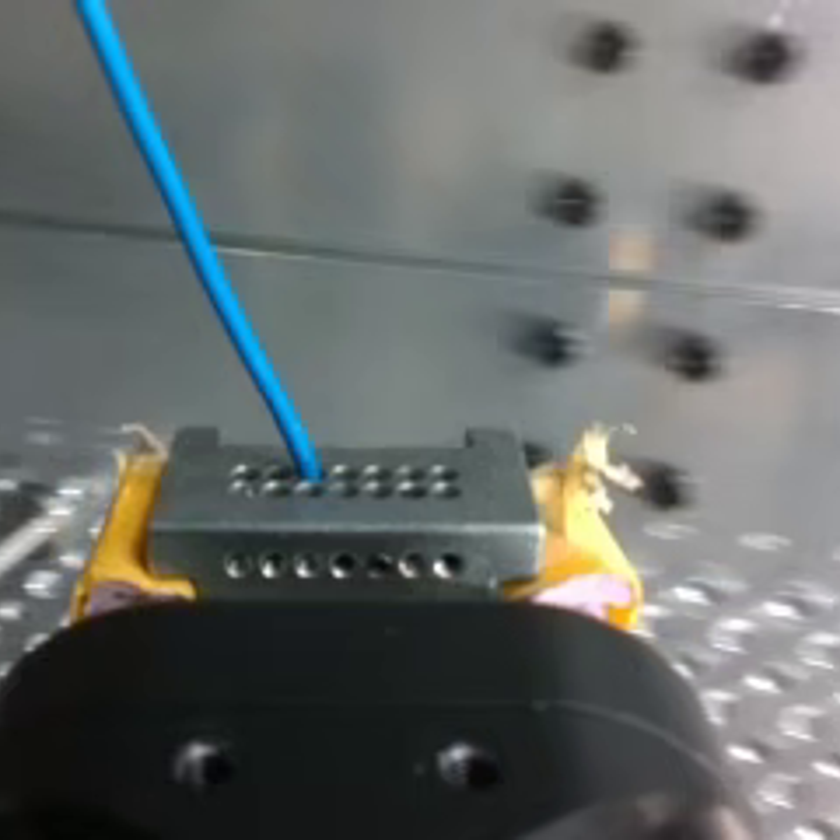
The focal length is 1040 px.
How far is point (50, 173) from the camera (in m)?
0.250
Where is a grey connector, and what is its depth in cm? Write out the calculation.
Pixel: (344, 544)
Opposite edges: (152, 512), (537, 512)
Size in pixels = 537 - 152 = 385 px
Physical size ~ 4.2 cm
Distance from the camera = focal length * physical size / size in pixels = 1040 * 4.2 / 385 = 11.3 cm
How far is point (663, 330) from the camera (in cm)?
22.6
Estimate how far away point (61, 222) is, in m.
0.253
